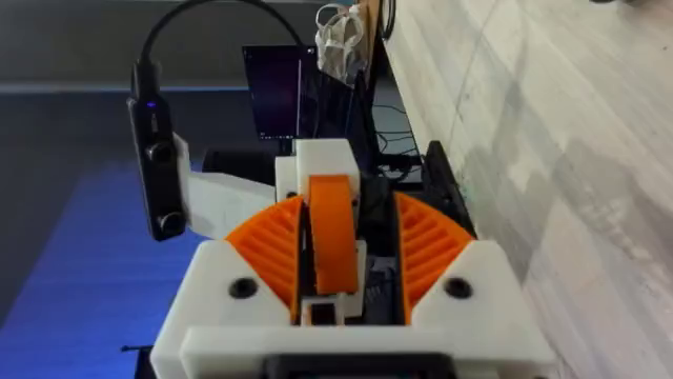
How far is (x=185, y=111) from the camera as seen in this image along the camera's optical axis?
301.8cm

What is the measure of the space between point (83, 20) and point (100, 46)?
19.3 centimetres

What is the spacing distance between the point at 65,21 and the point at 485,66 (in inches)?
120.63

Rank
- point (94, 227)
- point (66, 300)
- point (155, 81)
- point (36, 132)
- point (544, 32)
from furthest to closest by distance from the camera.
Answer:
point (36, 132), point (94, 227), point (66, 300), point (155, 81), point (544, 32)

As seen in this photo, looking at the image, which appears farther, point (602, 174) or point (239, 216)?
point (239, 216)

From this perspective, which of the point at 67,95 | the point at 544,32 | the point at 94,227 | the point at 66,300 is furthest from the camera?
the point at 67,95

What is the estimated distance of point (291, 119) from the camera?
6.683ft

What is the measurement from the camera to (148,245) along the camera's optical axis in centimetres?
232.9

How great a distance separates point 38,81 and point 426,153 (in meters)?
3.337

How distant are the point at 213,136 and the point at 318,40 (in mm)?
1759

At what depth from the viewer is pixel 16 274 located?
7.080 ft

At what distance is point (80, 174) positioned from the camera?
2.549 m

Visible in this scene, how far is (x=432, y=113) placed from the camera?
50.7cm

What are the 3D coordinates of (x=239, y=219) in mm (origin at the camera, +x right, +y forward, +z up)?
(-81, 306, -28)

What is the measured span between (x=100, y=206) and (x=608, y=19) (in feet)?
9.151

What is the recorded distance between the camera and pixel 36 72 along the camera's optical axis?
108.63 inches

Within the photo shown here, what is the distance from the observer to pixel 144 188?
12.52 inches

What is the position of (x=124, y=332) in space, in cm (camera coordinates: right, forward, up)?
(-115.3, 204.7, -78.9)

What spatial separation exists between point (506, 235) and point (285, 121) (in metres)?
1.789

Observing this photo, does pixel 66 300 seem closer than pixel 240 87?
Yes

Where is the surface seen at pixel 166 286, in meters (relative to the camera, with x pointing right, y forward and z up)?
(-0.999, 2.202, -0.589)

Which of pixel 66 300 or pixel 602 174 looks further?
pixel 66 300

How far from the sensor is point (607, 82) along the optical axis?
223mm
